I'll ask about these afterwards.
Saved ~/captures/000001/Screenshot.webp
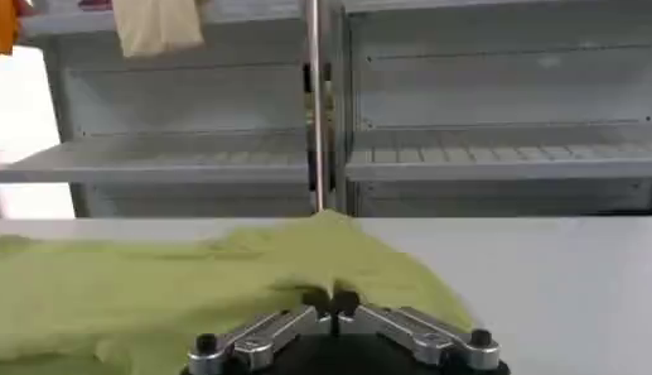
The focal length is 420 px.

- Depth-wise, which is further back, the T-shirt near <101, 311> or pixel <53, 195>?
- Pixel <53, 195>.
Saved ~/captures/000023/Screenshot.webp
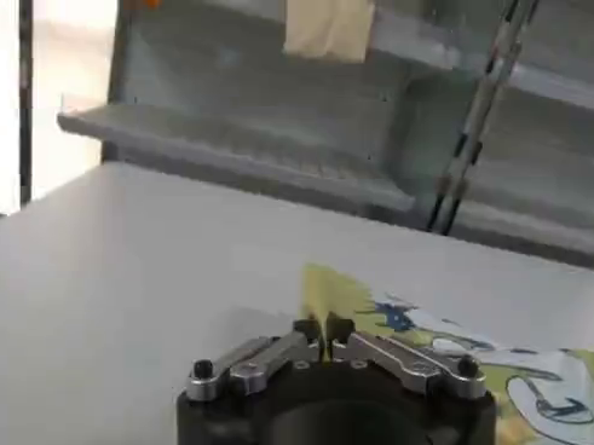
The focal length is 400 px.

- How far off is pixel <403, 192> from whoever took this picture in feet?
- 3.7 ft.
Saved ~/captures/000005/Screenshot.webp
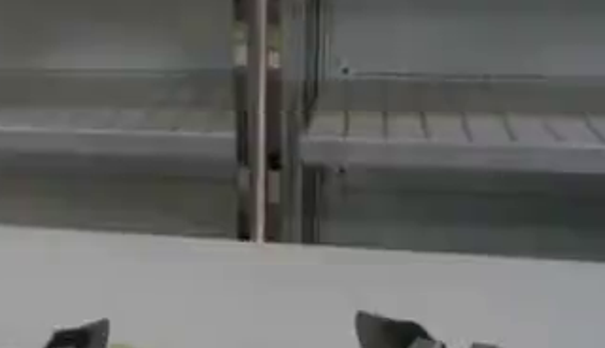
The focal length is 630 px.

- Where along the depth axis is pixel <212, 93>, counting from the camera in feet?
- 3.8 ft.
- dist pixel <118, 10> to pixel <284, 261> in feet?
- 3.2 ft.
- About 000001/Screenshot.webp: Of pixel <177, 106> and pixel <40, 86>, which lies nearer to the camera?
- Pixel <177, 106>.
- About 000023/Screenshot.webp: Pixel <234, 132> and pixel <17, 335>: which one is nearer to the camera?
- Pixel <17, 335>.
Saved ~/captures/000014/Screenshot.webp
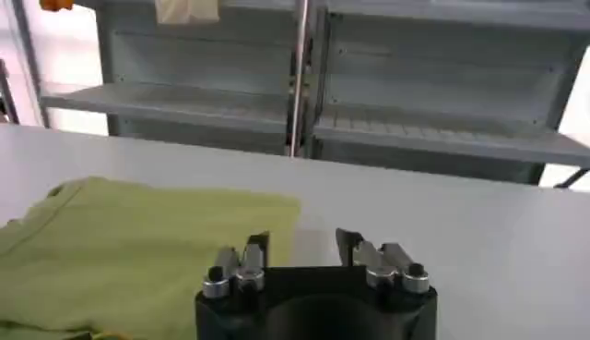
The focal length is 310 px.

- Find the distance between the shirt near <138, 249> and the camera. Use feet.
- 0.9 ft.
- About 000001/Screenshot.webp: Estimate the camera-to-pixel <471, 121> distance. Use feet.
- 4.2 ft.
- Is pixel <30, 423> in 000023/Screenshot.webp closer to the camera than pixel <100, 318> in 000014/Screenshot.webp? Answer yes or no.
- Yes.
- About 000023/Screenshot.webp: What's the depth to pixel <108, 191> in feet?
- 1.4 ft.
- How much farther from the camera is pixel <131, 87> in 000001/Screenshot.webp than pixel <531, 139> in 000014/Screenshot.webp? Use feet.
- 1.1 ft.
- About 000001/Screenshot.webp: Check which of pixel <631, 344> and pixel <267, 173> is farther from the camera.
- Pixel <267, 173>.
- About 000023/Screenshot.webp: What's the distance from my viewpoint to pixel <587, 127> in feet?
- 4.5 ft.
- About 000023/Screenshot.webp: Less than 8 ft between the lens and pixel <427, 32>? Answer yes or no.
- Yes.
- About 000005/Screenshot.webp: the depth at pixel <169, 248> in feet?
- 1.5 ft.
